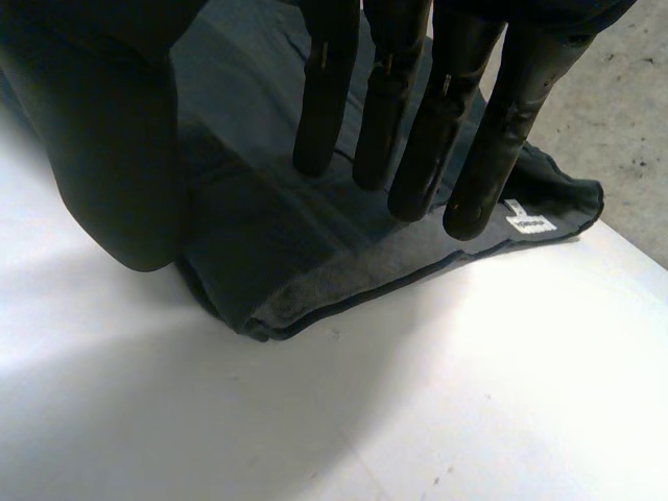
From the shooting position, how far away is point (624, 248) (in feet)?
1.511

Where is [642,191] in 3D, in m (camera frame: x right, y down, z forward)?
(0.373, -0.067, 0.487)

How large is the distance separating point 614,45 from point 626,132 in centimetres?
10.3

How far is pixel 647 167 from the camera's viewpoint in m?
0.481

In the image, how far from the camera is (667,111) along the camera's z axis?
46.2 centimetres

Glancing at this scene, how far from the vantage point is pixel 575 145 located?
0.524 meters

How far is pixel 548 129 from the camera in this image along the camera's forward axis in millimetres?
542

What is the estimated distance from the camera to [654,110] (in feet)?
1.538

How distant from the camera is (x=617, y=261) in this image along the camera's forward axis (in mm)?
432

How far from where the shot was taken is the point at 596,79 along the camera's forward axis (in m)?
0.499

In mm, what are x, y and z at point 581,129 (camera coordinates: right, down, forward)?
(319, -149, 518)

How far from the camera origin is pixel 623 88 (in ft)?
1.588

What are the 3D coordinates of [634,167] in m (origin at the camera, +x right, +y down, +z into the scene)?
(0.365, -0.096, 0.489)
